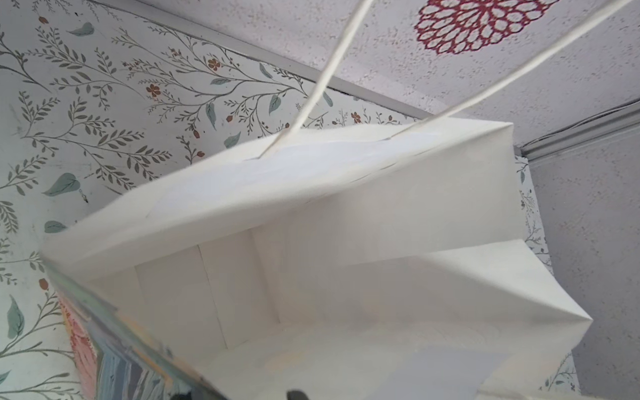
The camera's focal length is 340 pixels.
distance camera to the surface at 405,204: 24cm
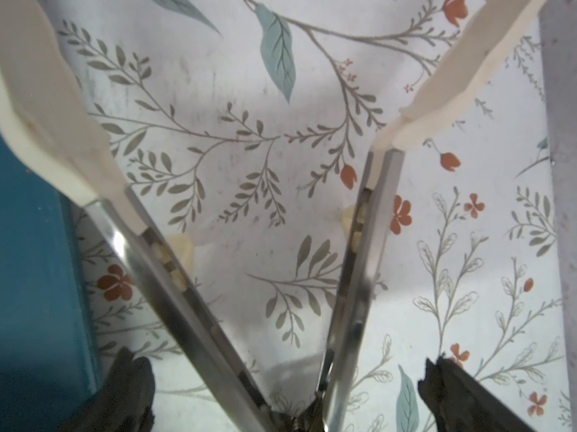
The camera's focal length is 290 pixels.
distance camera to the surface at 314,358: 13cm
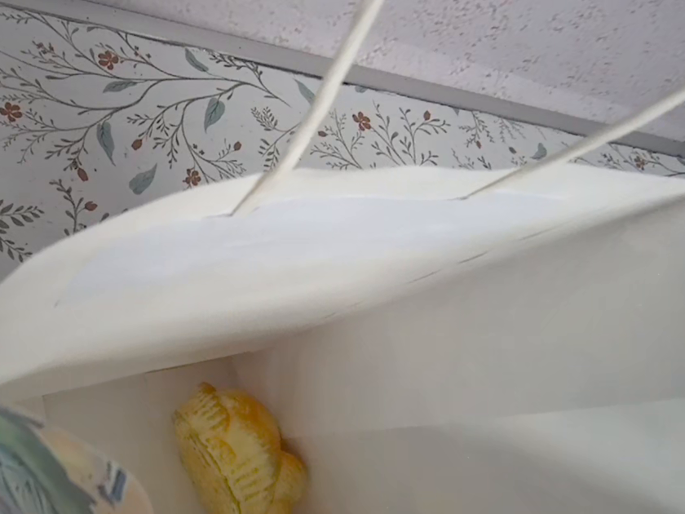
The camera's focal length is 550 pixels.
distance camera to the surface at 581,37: 67cm
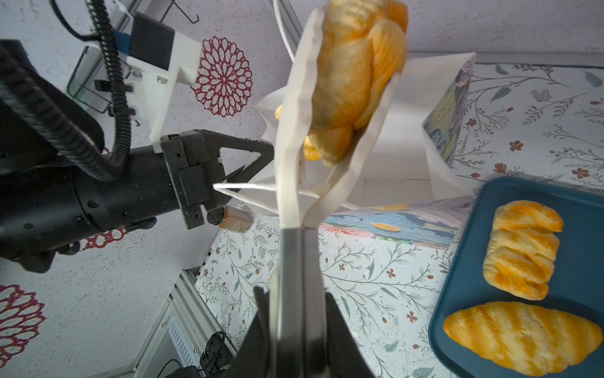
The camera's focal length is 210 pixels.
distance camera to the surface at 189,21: 44cm
